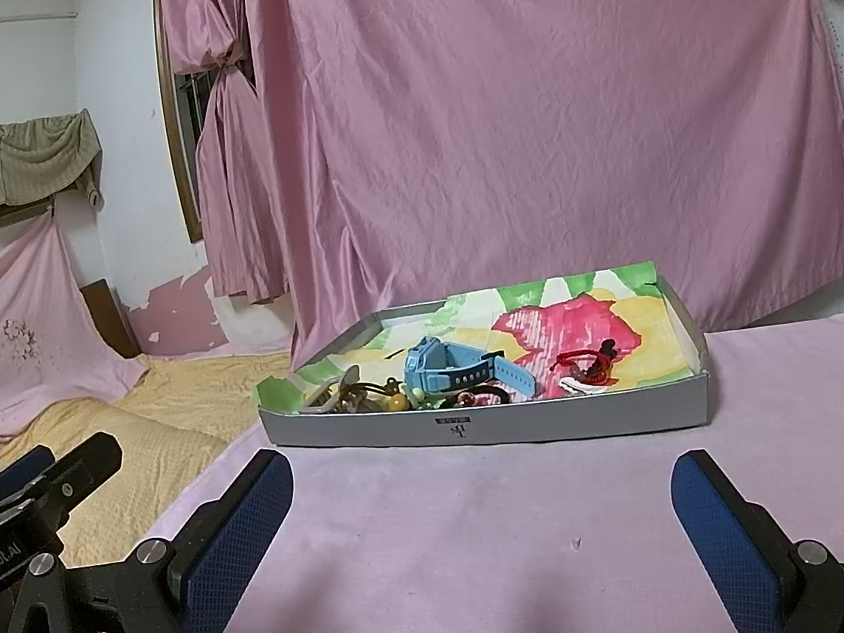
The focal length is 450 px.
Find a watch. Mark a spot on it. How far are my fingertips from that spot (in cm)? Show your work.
Where the fingertips would meet: pixel (481, 450), depth ≈ 12.9 cm
Watch: pixel (435, 364), depth ≈ 37.7 cm
Forward = object depth − fingertip depth = 37.7 − 12.9 = 24.8 cm
Right of the fingertips ≈ -3.6 cm
Down from the fingertips ≈ -0.4 cm
Total distance = √(forward² + right² + down²) = √(24.8² + (-3.6)² + (-0.4)²) = 25.1 cm
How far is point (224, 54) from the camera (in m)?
1.245
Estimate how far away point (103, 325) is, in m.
1.862
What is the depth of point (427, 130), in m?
1.064
